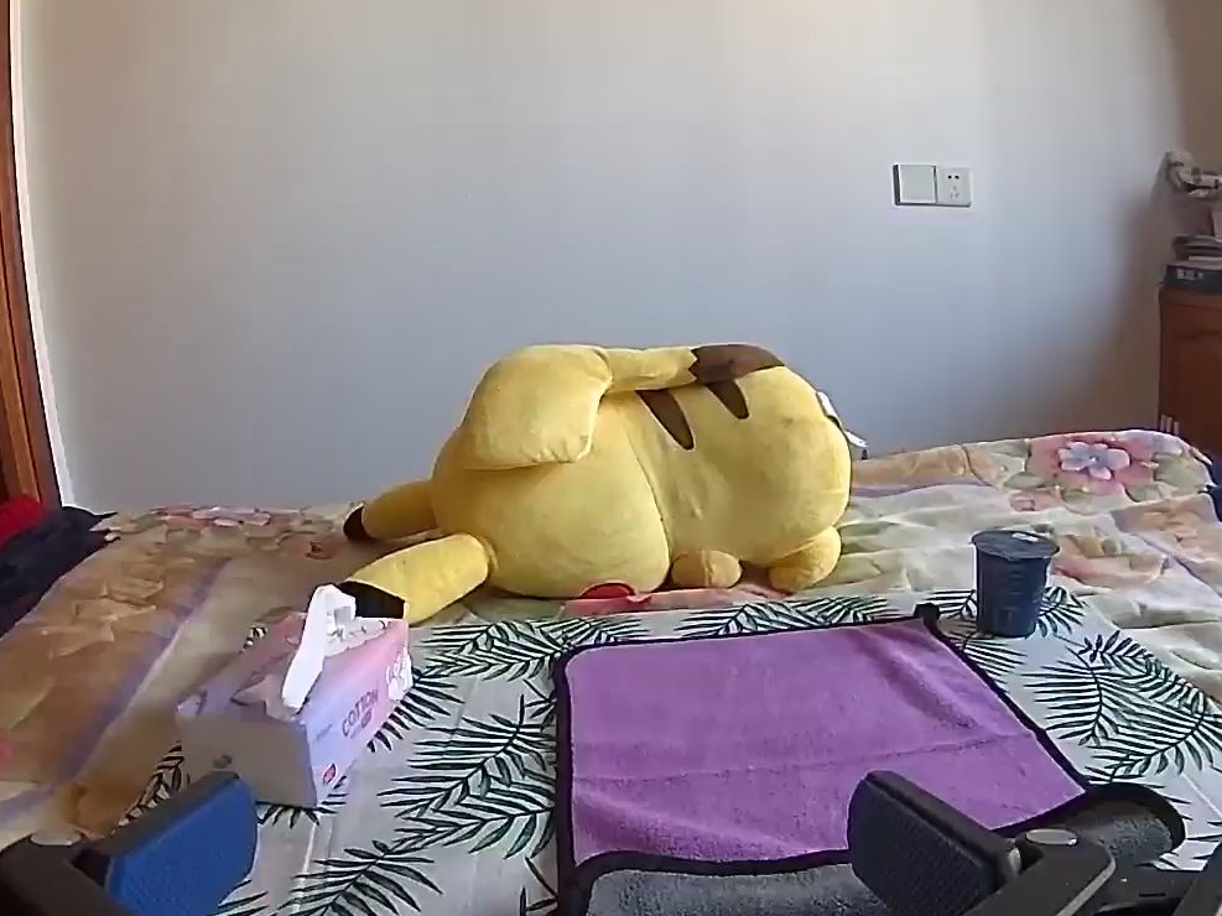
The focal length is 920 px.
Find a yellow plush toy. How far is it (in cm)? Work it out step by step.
Pixel: (625, 490)
Opposite edges: (431, 471), (852, 471)
Span in the image = 852 − 431 = 421 px
Physical span ≈ 36.3 cm
Distance = focal length × physical span / span in the image = 920 × 36.3 / 421 = 79.3 cm
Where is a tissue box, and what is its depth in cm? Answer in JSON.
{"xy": [313, 717], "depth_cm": 45.3}
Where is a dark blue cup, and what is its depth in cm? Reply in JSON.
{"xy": [1012, 583], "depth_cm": 58.7}
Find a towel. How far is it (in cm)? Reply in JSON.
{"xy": [799, 738], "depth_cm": 49.0}
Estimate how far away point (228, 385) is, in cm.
172.4
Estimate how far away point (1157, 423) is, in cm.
169.5
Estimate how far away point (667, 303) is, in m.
1.668
